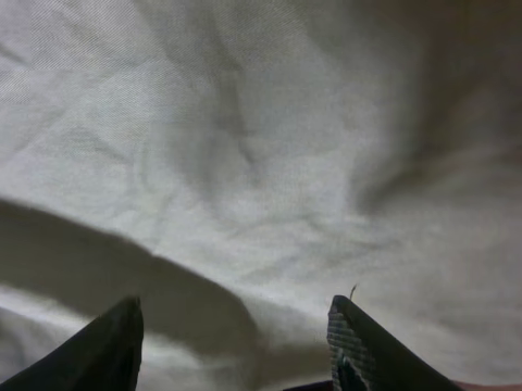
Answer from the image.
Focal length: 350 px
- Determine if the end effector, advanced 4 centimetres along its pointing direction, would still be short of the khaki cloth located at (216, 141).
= Nope.
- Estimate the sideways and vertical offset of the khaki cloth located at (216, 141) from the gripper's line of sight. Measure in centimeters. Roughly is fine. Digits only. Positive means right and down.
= -1, -4
